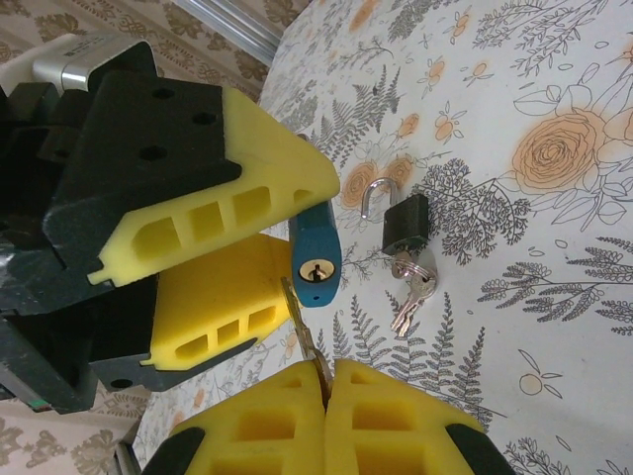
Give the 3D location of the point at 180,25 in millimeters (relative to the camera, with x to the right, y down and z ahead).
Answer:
(-244, -373, 673)

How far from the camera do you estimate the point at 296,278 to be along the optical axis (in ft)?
0.381

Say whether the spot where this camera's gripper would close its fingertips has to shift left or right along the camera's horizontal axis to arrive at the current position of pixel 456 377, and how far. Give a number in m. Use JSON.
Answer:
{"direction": "right", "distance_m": 0.061}

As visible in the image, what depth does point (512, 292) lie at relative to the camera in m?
0.168

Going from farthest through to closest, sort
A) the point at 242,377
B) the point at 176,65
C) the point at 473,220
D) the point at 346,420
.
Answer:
the point at 176,65 → the point at 242,377 → the point at 473,220 → the point at 346,420

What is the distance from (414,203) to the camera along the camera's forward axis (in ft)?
0.732

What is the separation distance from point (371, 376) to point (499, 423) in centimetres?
10.3

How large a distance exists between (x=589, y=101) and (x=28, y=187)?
21.1 cm

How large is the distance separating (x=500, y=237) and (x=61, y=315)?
176mm

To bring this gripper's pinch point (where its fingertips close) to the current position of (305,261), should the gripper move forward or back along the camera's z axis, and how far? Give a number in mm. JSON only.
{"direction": "forward", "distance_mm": 18}

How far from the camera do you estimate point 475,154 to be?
21.6cm

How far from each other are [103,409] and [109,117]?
0.623 m

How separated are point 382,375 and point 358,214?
0.211 meters

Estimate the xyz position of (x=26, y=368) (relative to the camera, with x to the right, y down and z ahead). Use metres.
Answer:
(-0.070, 0.032, 0.092)

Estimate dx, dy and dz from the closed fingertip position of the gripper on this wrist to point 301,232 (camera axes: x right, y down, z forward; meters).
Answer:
(-0.006, -0.037, 0.011)

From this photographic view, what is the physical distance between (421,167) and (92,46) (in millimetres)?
186

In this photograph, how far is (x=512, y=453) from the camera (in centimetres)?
14.4

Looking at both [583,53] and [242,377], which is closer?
[583,53]

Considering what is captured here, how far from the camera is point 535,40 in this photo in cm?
21.0

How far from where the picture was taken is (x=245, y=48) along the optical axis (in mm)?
735

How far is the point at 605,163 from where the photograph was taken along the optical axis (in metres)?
0.156

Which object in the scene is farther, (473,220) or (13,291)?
(473,220)

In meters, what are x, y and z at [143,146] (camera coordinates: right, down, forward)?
(-0.038, -0.020, 0.083)

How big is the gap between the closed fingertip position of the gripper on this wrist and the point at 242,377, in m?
0.268

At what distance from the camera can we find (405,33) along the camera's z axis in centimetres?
33.3

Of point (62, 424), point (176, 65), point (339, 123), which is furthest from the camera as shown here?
point (176, 65)
